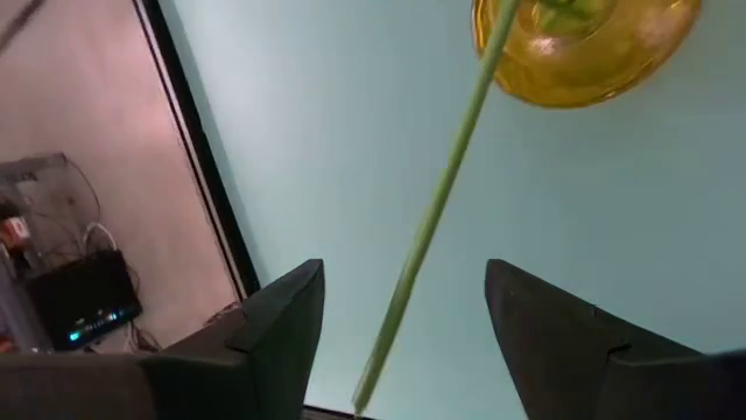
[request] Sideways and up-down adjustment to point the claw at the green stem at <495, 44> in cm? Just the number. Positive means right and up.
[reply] [+2.6, +6.4]
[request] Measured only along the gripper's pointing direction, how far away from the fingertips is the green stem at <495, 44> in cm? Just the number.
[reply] 2.6
